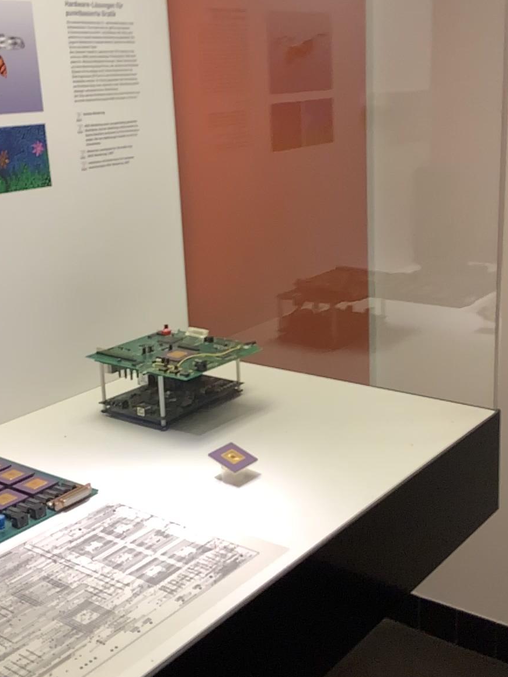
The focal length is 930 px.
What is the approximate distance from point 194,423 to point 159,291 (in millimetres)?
345

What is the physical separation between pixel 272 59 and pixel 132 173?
46 centimetres

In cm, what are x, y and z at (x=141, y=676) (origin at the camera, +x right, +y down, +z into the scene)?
(-9, 28, 77)

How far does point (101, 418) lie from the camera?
1.34 metres

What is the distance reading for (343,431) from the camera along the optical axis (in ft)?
4.04

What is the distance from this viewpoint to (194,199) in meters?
1.64

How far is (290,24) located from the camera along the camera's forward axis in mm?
1798

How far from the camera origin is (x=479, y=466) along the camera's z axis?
1.27 metres

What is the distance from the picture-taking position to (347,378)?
1.54m

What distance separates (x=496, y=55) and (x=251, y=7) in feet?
2.25

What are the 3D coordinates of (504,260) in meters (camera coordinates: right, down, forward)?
(0.53, -0.16, 1.95)

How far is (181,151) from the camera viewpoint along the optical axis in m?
1.59

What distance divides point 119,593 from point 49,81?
68 centimetres

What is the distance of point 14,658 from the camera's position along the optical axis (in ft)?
2.58

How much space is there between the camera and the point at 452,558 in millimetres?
2213

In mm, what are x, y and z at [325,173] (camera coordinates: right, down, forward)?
(152, -351, 1961)
